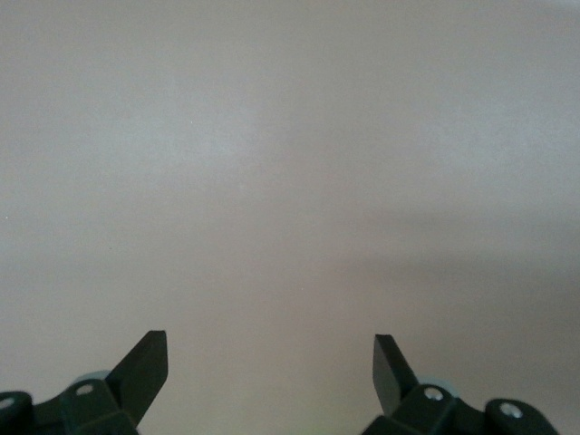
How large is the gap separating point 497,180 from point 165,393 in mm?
712

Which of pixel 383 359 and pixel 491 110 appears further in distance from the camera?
pixel 491 110

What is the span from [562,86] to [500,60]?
108 mm

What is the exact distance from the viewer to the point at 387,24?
56.1 cm

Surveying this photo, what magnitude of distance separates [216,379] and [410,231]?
448 millimetres

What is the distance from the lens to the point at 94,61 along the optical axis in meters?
0.587

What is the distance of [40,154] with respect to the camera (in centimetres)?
61.1

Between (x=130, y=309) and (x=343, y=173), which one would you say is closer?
(x=343, y=173)

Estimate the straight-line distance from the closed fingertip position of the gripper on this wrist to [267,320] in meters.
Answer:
0.487

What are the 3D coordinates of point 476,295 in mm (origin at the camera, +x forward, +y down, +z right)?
(614, 131, 323)

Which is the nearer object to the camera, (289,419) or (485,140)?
(485,140)

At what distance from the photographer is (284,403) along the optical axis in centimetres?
65.7

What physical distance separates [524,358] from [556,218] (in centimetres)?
25.5

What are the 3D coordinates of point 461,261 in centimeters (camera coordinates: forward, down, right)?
(60.7, 7.0, 29.3)

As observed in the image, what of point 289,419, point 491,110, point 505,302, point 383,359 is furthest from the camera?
point 289,419

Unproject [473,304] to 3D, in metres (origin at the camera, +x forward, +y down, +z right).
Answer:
(0.616, 0.146, 0.319)

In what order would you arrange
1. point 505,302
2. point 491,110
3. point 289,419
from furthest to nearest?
point 289,419
point 505,302
point 491,110

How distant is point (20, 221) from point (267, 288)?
18.25 inches

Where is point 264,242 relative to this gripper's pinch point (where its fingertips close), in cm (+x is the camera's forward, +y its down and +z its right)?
(45.2, -2.5, -4.0)

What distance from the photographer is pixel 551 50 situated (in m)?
0.556

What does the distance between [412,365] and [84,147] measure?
2.300 ft

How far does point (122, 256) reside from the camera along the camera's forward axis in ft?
2.068

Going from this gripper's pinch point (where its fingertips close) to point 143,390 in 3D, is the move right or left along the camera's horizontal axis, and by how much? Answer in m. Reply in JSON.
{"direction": "left", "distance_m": 0.044}

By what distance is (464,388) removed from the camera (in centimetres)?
63.7

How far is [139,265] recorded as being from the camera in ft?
2.071

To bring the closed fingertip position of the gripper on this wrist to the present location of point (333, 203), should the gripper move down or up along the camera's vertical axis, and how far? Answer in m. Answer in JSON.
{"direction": "up", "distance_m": 0.093}

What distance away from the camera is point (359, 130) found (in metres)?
0.585
